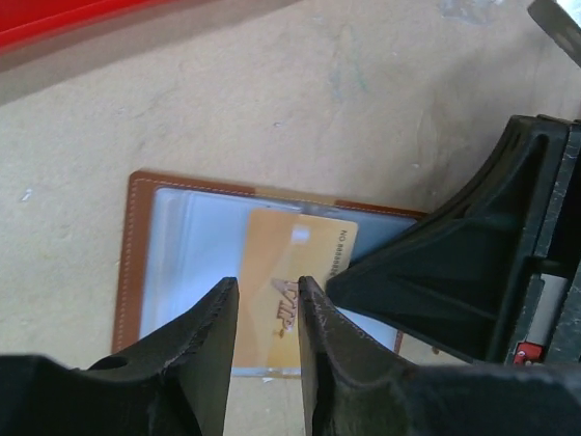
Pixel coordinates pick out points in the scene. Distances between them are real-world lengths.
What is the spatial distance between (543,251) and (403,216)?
0.266ft

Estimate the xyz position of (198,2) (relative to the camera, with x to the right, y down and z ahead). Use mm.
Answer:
(-41, -95, 176)

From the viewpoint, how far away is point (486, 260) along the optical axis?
6.59 inches

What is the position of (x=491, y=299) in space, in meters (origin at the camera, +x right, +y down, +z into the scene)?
(0.085, 0.034, 0.169)

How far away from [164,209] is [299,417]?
0.147 meters

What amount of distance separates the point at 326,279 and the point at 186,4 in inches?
5.70

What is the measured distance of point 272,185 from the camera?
0.203 meters

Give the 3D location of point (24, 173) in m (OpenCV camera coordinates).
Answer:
(-0.117, -0.019, 0.175)

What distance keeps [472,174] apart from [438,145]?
0.095 ft

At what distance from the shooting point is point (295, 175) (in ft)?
0.671

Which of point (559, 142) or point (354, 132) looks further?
point (354, 132)

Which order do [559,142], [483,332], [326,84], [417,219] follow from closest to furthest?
[559,142]
[483,332]
[326,84]
[417,219]

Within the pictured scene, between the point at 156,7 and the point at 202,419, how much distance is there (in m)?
0.166

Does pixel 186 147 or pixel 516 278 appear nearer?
pixel 516 278

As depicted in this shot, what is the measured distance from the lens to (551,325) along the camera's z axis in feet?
0.489

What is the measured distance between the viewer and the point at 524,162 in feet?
0.480

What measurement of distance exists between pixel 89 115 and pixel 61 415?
0.167 metres

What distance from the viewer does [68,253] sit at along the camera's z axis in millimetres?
187

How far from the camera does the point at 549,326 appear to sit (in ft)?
0.490

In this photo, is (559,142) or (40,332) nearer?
(559,142)

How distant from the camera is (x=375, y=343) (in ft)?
0.282

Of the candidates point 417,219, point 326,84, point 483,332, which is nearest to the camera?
point 483,332

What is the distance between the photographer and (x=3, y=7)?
0.129 m
